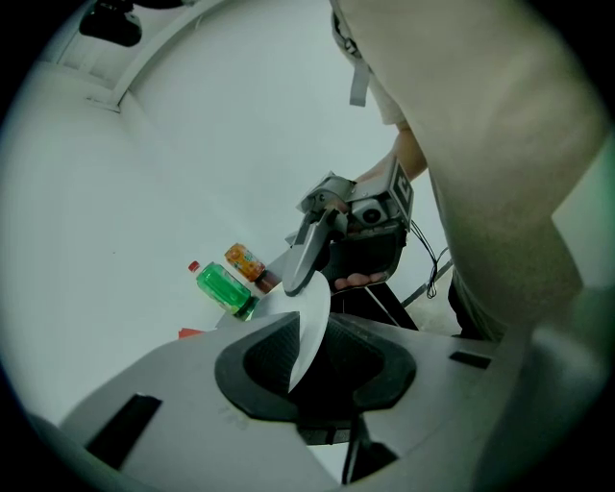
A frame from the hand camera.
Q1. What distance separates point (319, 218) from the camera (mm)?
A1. Approximately 178 mm.

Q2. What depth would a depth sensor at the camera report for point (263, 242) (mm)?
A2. Approximately 727 mm.

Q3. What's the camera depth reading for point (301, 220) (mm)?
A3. Approximately 704 mm.

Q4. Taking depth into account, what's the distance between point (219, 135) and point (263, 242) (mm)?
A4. Approximately 595 mm.

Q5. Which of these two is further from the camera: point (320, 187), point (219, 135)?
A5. Point (219, 135).

